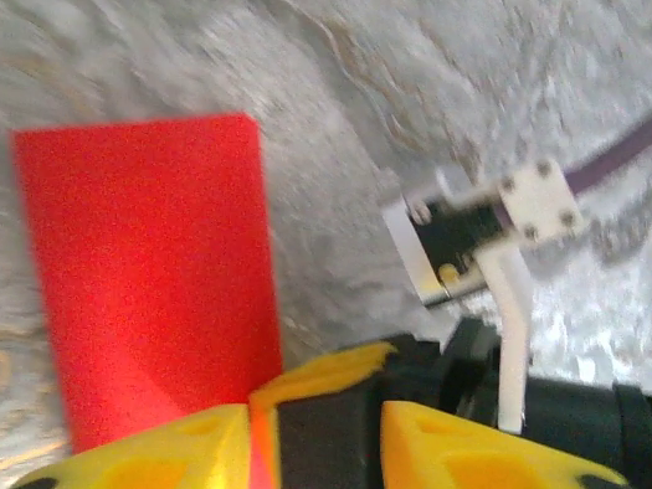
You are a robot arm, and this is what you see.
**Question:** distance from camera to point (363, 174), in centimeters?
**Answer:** around 22.4 cm

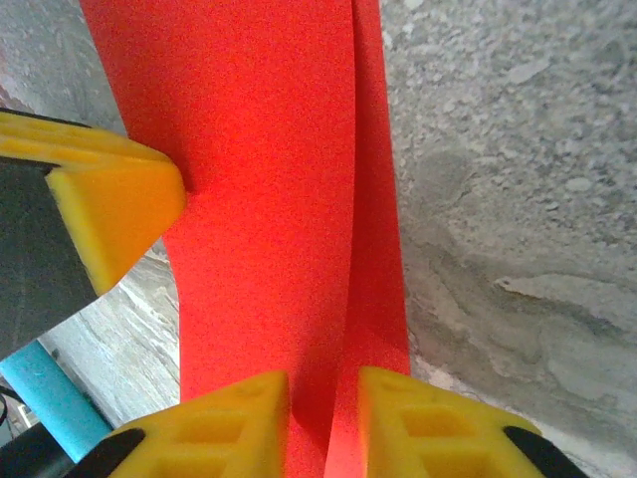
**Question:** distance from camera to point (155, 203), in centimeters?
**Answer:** around 11.3 cm

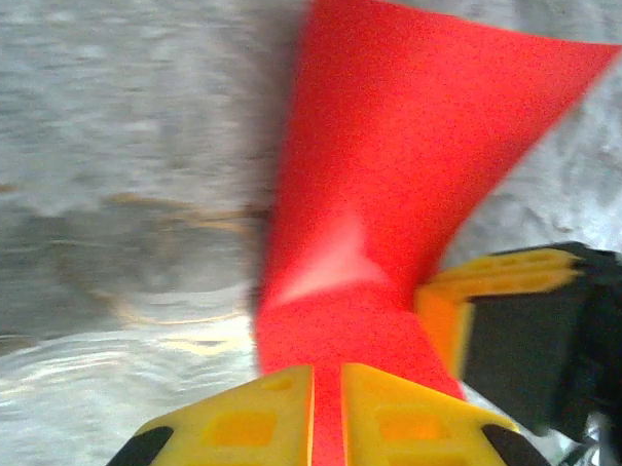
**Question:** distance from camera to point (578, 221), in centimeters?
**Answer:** around 28.2 cm

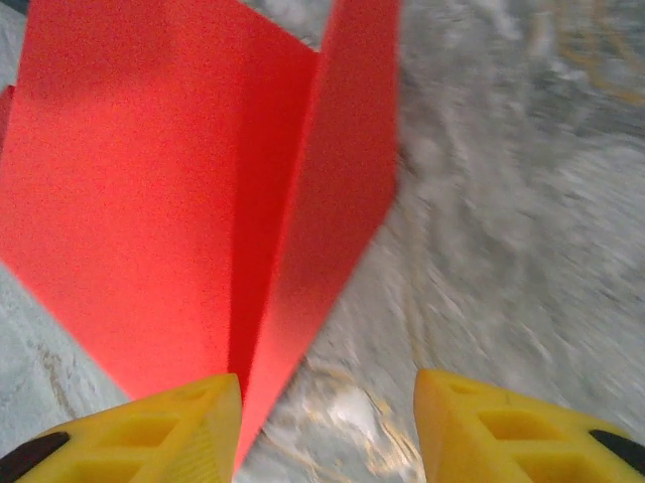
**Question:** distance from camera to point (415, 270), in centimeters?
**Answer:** around 14.7 cm

